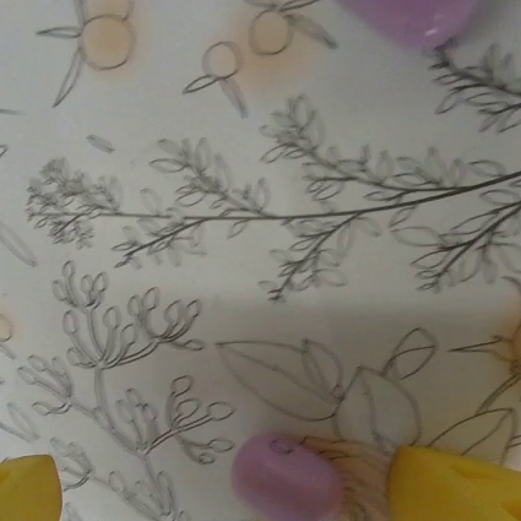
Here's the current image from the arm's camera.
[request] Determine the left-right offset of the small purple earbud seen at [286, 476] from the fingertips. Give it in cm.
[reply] 1.1 right
